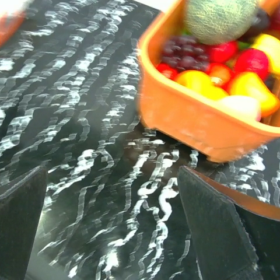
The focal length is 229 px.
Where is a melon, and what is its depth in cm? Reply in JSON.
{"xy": [220, 17], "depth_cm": 38.2}
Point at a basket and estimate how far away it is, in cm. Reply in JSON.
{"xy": [188, 122], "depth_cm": 38.3}
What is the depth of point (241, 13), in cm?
37.9
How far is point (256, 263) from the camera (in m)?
0.07
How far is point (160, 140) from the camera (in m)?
0.48
